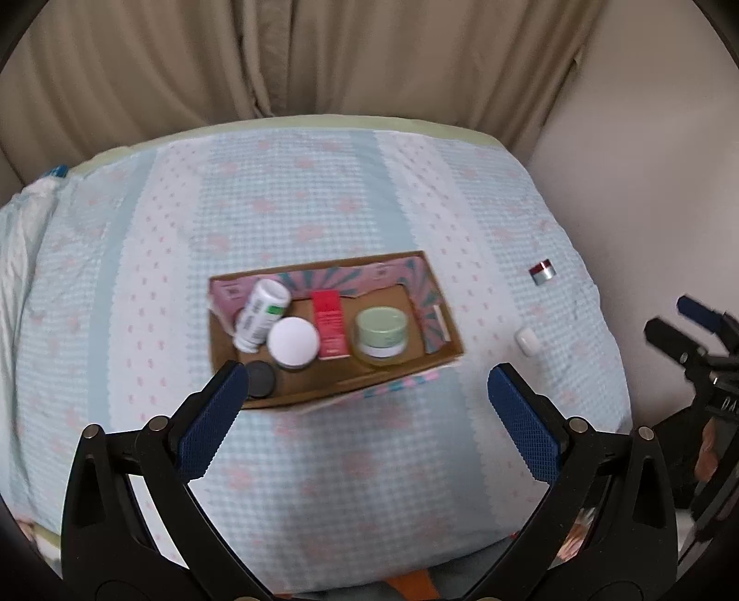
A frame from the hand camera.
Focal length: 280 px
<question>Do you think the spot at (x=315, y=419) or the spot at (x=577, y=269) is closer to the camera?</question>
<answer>spot at (x=315, y=419)</answer>
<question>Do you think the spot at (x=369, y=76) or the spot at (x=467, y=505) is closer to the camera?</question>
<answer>spot at (x=467, y=505)</answer>
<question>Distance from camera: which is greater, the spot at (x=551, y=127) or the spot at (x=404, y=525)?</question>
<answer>spot at (x=551, y=127)</answer>
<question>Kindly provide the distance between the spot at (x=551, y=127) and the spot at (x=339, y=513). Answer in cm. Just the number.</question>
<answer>123.0</answer>
